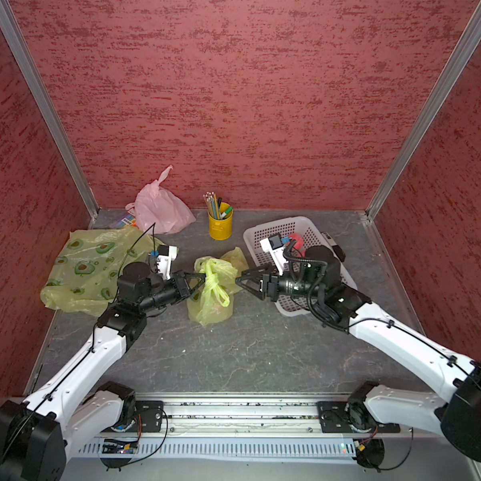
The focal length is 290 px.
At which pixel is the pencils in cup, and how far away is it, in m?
(213, 203), 1.040 m
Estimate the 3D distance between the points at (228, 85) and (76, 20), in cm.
42.3
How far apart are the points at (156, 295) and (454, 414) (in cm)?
55.9
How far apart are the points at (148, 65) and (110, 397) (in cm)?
85.9
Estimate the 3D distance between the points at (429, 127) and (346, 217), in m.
0.416
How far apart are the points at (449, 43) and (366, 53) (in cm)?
22.1
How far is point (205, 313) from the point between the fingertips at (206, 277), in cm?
10.0
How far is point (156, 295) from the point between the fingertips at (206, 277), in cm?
14.5
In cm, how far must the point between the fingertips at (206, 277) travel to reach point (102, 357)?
31.7
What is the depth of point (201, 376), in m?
0.826
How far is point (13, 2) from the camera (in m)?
0.722
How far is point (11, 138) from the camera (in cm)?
77.6
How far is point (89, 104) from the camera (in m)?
0.913
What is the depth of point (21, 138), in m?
0.818
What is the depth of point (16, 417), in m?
0.405
